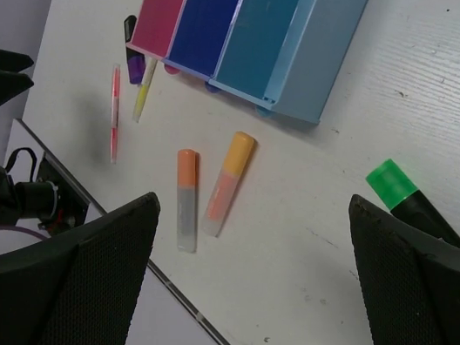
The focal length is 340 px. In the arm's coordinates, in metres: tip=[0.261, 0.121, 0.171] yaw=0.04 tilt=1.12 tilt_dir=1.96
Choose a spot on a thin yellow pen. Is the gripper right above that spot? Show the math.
Thin yellow pen: pixel (144, 88)
Spot straight below the gripper: (375, 202)
Gap right in the picture ~ -0.320 m
Gap up in the picture ~ 0.160 m
Picture right, in the arm's axes = (cos(yaw), sin(yaw)) = (cos(0.04), sin(0.04)) = (0.999, 0.040)
Picture up, in the arm's axes = (-sin(yaw), cos(yaw)) = (-0.040, 0.999)
Move = gap right * picture right + gap up * picture up = -0.320 * (0.999, 0.040) + 0.160 * (-0.040, 0.999) = (-0.326, 0.147) m
New position = tip + move = (0.261, 0.121) + (-0.326, 0.147) = (-0.065, 0.268) m
Distance to move = sqrt((-0.326)**2 + 0.147**2) = 0.358 m
Lined up (within 0.02 m)? 0.358 >= 0.02, so no
